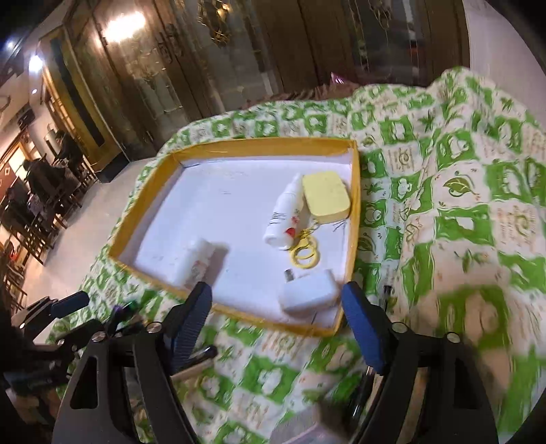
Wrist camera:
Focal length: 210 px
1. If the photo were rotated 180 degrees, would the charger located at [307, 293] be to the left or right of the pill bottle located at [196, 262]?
left
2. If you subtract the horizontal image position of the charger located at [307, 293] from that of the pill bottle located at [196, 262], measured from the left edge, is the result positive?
no
